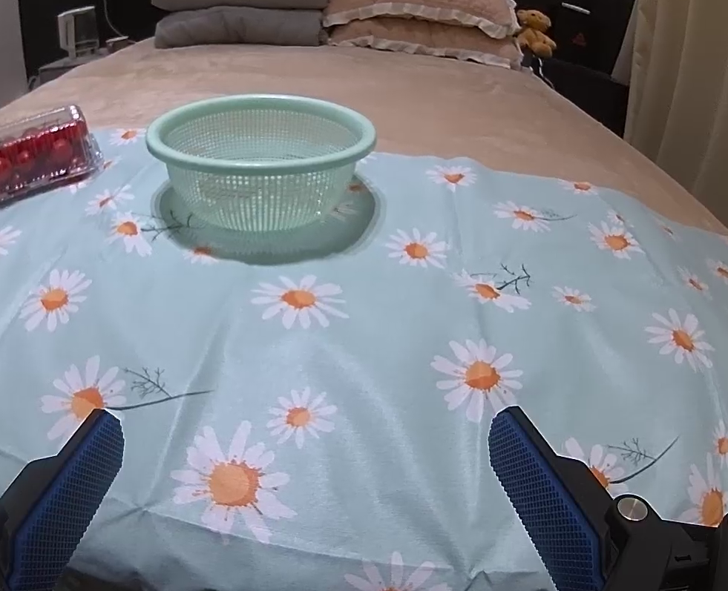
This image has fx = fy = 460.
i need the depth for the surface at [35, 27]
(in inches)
The camera is 63.0 inches from the surface at [35, 27].

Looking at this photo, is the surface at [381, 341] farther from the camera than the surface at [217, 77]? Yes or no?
no

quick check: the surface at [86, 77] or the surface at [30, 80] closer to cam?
The nearer one is the surface at [86, 77].

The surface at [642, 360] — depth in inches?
The camera is 11.6 inches from the surface at [642, 360].

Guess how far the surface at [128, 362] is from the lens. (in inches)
It's 10.0 inches away.

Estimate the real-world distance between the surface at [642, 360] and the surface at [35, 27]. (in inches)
Around 105.7 inches.

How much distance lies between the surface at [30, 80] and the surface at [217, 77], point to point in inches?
Close to 74.0 inches.

